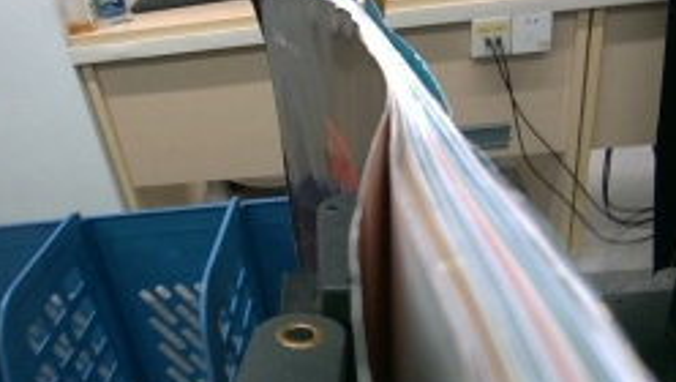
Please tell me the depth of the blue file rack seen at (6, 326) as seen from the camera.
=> 22.8 centimetres, roughly.
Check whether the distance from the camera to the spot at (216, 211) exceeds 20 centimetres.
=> yes
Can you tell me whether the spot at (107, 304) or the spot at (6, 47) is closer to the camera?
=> Going with the spot at (107, 304).
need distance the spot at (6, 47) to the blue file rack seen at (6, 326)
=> roughly 136.4 centimetres
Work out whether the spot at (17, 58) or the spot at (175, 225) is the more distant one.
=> The spot at (17, 58) is further away.
